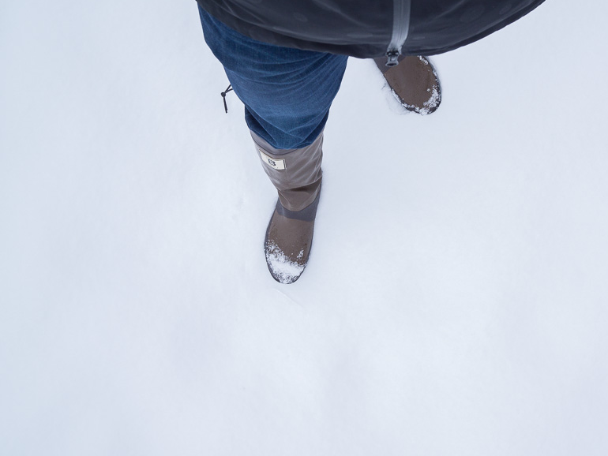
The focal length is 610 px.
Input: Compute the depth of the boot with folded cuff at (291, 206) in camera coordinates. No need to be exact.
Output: approx. 120 cm
